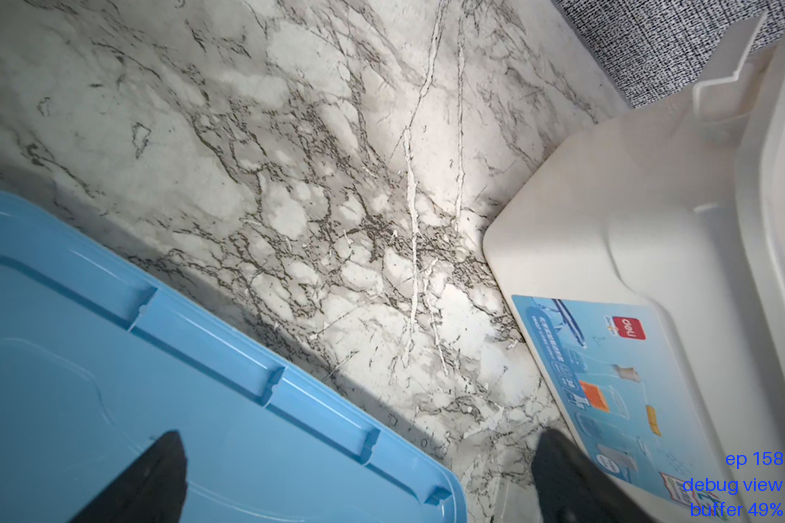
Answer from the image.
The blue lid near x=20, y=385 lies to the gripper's left.
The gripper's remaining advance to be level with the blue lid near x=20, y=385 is 5.4 centimetres.
